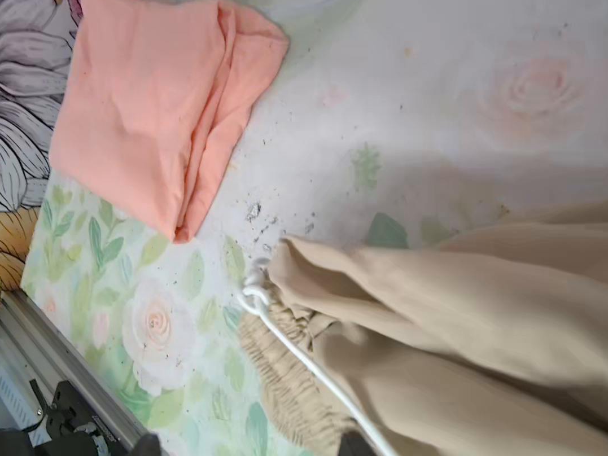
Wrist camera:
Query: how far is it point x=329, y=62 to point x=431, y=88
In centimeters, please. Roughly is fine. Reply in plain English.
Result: The real-world distance between point x=329, y=62 and point x=431, y=88 is approximately 9 cm.
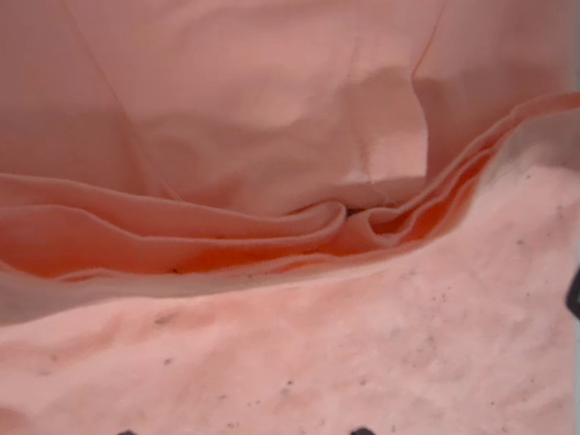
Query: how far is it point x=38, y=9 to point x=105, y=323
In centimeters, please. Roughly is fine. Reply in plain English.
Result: The real-world distance between point x=38, y=9 and point x=105, y=323 is approximately 9 cm.
